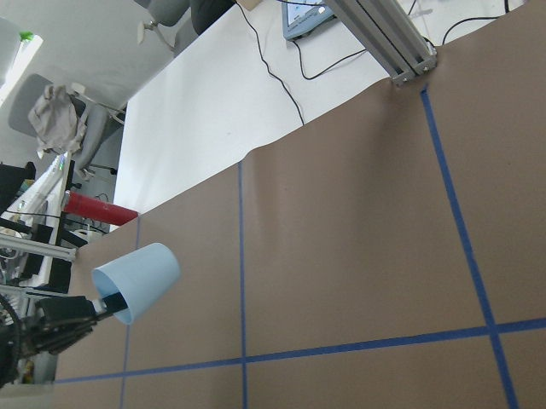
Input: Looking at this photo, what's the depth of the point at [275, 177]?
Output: roughly 75.5 centimeters
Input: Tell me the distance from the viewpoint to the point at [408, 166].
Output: roughly 57.1 centimeters
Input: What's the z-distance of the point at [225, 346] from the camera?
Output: roughly 71.8 centimeters
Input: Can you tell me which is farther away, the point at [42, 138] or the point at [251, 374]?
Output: the point at [42, 138]
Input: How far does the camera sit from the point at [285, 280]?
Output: roughly 66.6 centimeters
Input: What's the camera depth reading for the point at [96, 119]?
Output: roughly 283.5 centimeters
